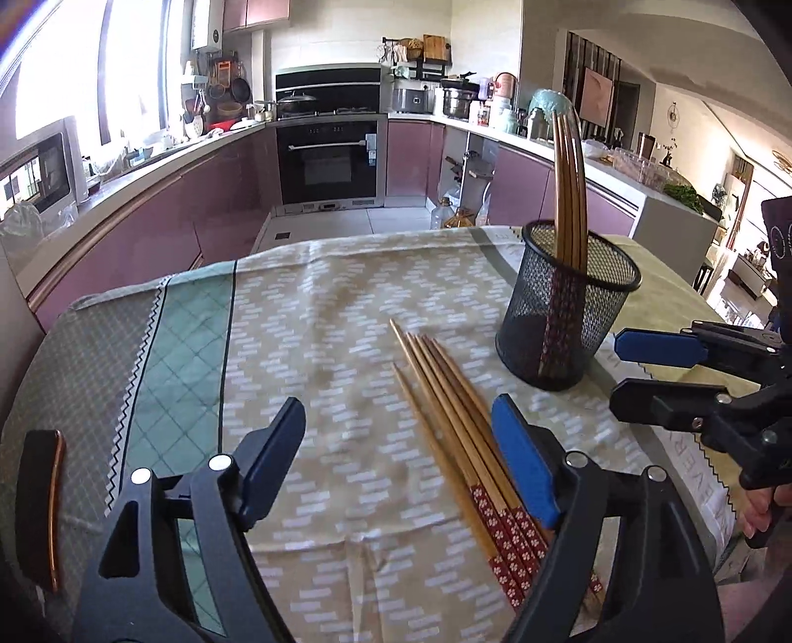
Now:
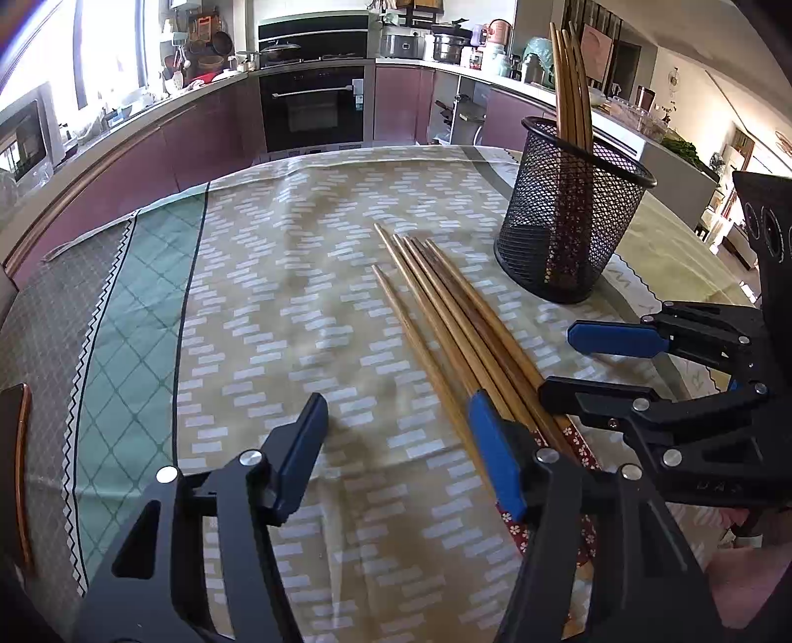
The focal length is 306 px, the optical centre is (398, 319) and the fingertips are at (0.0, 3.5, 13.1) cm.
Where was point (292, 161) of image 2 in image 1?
[313, 246]
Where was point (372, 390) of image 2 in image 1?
[389, 473]
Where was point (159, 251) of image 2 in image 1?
[192, 328]
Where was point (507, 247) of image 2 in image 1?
[506, 343]
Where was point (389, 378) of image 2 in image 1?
[402, 464]
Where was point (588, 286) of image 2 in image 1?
[578, 372]
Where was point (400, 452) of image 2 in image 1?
[410, 522]
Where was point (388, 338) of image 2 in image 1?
[402, 430]
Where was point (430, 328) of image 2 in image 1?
[437, 422]
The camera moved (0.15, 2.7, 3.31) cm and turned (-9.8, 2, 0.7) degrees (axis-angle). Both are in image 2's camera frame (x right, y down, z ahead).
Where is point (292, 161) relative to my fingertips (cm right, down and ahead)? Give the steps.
Same point in image 1: (313, 246)
Lens distortion: too large to triangulate
Estimated depth ≈ 25.8 cm
Right of the camera ≈ -10.3 cm
Down from the camera ≈ -15.6 cm
Offset = (right, down, depth) - fingertips = (-10.3, -15.6, 25.8) - (0.0, 3.5, 13.1) = (-10.3, -19.1, 12.7) cm
Would closing now pinch that exact spot? no
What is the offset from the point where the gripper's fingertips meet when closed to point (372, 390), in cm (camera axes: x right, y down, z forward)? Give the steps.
Same point in image 1: (389, 473)
Lens distortion: too large to triangulate
Estimated depth ≈ 13.5 cm
Right of the camera = (x - centre x) × depth / focal length = (372 - 398) × 13.5 / 306 = -1.1 cm
Down from the camera = (y - centre y) × depth / focal length = (390 - 319) × 13.5 / 306 = 3.1 cm
Offset = (right, down, depth) - fingertips = (-1.1, 3.1, 13.5) - (0.0, 3.5, 13.1) = (-1.1, -0.4, 0.4) cm
Would closing now pinch that exact spot? maybe
